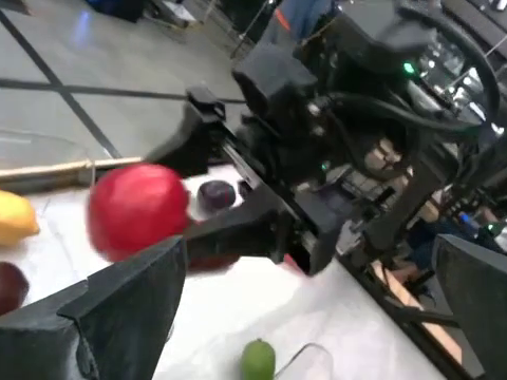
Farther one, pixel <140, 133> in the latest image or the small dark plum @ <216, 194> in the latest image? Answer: pixel <140, 133> in the latest image
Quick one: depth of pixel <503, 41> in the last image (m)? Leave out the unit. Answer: 4.16
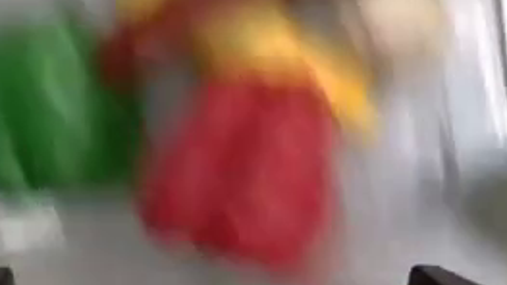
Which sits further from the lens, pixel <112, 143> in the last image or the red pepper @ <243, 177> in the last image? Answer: pixel <112, 143> in the last image
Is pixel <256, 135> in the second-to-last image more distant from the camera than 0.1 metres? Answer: yes
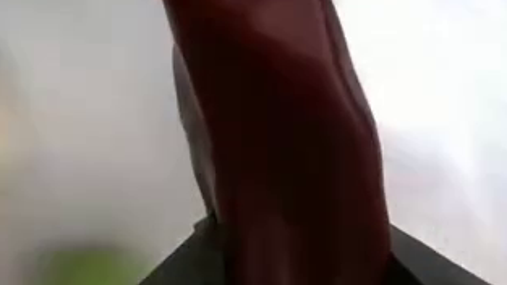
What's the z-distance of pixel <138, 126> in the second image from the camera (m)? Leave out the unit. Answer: 0.24
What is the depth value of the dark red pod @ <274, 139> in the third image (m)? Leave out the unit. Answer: 0.08
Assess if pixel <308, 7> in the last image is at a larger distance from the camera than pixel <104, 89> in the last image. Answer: no
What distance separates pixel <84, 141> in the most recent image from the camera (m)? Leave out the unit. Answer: 0.24
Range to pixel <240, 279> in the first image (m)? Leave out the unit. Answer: 0.56
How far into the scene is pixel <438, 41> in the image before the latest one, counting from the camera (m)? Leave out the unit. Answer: 0.28
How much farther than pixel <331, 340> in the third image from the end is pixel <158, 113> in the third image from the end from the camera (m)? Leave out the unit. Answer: 2.17
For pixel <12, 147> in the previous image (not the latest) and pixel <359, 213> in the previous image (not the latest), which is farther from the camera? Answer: pixel <359, 213> in the previous image (not the latest)
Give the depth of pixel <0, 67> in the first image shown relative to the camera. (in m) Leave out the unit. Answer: 2.01
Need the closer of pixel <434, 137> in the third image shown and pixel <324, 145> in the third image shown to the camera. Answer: pixel <324, 145> in the third image shown
